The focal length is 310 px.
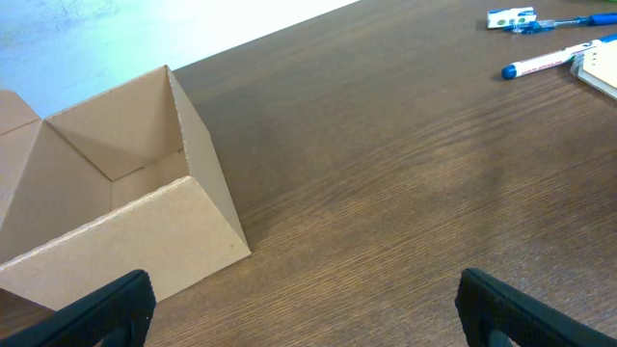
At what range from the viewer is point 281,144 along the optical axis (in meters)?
0.358

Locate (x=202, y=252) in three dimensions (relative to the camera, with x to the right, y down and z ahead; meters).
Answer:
(-0.081, 0.059, 0.238)

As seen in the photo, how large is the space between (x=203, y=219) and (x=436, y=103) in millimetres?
273

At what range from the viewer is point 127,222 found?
0.633ft

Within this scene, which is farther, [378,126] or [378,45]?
[378,45]

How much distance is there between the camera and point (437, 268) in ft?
0.740

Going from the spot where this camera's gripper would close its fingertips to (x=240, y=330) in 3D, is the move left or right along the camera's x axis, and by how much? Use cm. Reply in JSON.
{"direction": "left", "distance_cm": 4.9}

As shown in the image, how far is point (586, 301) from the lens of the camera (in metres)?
0.192

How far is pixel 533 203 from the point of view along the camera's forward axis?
0.242 meters

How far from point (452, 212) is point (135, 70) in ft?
1.816

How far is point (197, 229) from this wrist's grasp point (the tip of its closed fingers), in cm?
14.8

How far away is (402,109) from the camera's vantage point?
35.1 cm

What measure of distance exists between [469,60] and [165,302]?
0.422m

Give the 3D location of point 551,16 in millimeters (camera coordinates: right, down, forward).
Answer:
(323, -209, 411)

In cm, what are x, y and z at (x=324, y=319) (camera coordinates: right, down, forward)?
(1.1, 10.2, 21.9)

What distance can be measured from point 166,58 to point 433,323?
0.567 m

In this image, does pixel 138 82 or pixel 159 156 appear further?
pixel 159 156

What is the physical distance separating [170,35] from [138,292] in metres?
0.550

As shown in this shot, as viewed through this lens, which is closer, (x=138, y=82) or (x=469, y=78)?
(x=138, y=82)

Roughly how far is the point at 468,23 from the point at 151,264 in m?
0.498

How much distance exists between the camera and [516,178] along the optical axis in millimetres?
260

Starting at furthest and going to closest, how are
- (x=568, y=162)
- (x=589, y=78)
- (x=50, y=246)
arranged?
(x=589, y=78) → (x=568, y=162) → (x=50, y=246)

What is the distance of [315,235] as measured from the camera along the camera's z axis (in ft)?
0.874

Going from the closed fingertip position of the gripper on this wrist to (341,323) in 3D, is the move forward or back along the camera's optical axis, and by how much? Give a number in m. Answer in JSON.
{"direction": "forward", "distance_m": 0.119}

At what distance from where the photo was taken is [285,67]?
0.477 m

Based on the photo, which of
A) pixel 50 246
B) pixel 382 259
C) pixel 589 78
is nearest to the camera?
pixel 50 246

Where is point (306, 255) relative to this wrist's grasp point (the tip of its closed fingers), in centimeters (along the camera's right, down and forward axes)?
(-0.1, 3.3, 16.0)
